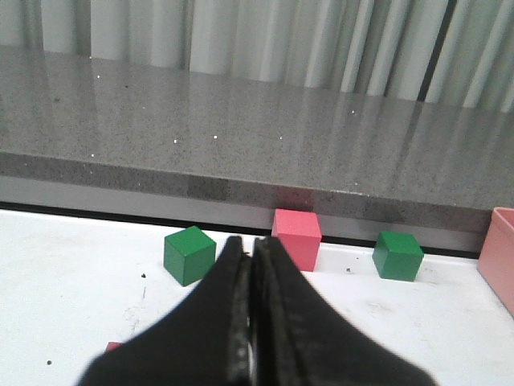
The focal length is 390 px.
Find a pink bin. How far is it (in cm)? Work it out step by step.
Location: (496, 256)
Edges: (495, 207), (495, 293)
Span in pixels = 293 - 207 = 86 px
True span ≈ 11.8 cm
Distance from the camera = focal length * true span / span in pixels = 390 * 11.8 / 86 = 53.5 cm
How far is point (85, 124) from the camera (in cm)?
67.1
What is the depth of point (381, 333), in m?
0.469
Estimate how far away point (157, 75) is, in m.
1.017
